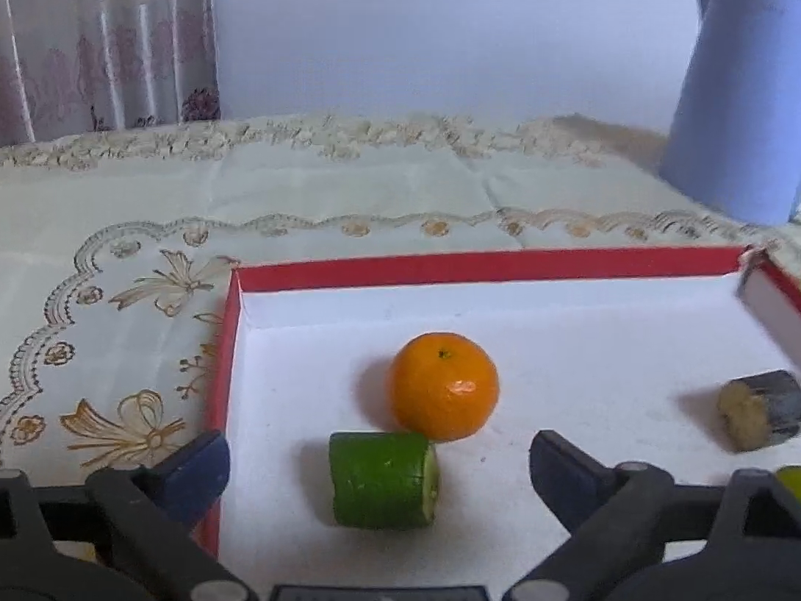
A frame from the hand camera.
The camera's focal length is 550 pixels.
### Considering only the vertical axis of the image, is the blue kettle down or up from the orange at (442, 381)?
up

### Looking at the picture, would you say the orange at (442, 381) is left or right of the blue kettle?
left

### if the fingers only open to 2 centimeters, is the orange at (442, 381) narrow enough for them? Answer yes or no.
no

